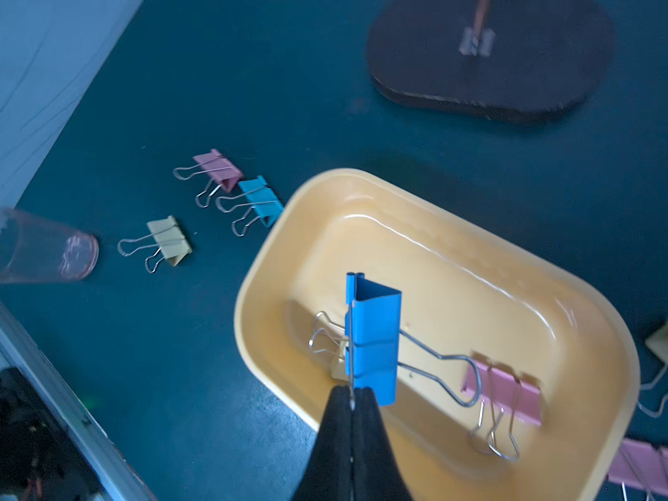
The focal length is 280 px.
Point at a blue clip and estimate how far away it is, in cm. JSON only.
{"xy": [372, 338], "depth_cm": 13.1}
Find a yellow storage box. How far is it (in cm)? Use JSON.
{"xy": [456, 278], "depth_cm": 24.9}
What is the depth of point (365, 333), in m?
0.130
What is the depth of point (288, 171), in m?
0.318
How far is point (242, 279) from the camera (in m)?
0.304
